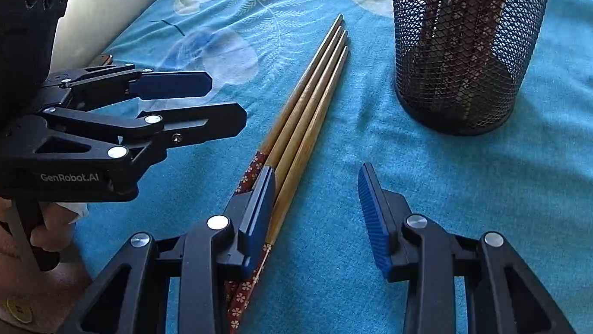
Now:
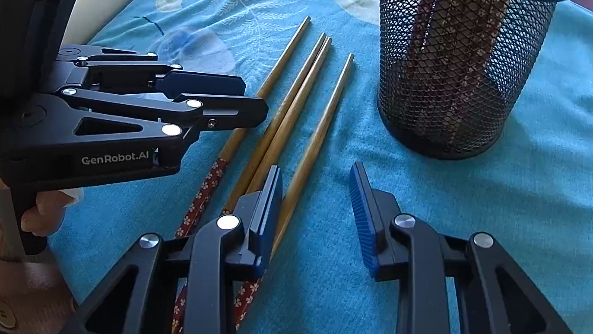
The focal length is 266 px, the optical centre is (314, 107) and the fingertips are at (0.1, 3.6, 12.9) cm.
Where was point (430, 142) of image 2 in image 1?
[446, 119]
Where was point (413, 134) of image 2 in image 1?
[429, 113]
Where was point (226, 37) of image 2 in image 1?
[247, 35]
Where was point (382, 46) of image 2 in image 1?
[393, 33]
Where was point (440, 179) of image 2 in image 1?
[457, 154]
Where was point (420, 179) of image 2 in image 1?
[439, 154]
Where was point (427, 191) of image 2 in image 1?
[445, 165]
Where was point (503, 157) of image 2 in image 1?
[515, 133]
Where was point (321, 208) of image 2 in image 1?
[336, 193]
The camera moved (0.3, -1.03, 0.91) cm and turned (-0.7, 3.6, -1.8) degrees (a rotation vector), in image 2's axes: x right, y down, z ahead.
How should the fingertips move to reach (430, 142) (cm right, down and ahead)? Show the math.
Same point in image 1: (446, 119)
Lens distortion: noticeable, but triangulation still works here
Without the rotation = (446, 119) rotated by (0.7, -3.6, 1.8) degrees = (425, 119)
Disparity in y = 119 - 142 = -23 px
Pixels from centre = 119 - 107 = 12 px
Depth = (focal length · move down - pixels from centre · move ahead) / disparity = (266 · (-1.03) - 12 · 0.91) / (-23) = (-273.98 - 10.92) / (-23) = -284.9 / (-23) = 12.4 cm
Right of the camera ≈ 5.9 cm
Down from the camera ≈ 1.7 cm
Offset = (right, down, depth) - fingertips = (5.9, 1.7, 12.4) - (0.1, 3.6, 12.9) = (5.8, -1.9, -0.5) cm
Between the fingers? no
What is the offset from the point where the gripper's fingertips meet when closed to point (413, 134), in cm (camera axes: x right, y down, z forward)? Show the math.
Same point in image 1: (429, 113)
Lens distortion: small
Without the rotation = (429, 113) rotated by (0.7, -3.6, 1.8) degrees = (409, 113)
Disparity in y = 113 - 134 = -21 px
Pixels from centre = 113 - 107 = 6 px
Depth = (focal length · move down - pixels from centre · move ahead) / disparity = (266 · (-1.03) - 6 · 0.91) / (-21) = (-273.98 - 5.46) / (-21) = -279.44 / (-21) = 13.3 cm
Right of the camera ≈ 5.2 cm
Down from the camera ≈ 1.4 cm
Offset = (right, down, depth) - fingertips = (5.2, 1.4, 13.3) - (0.1, 3.6, 12.9) = (5.1, -2.2, 0.4) cm
Between the fingers? no
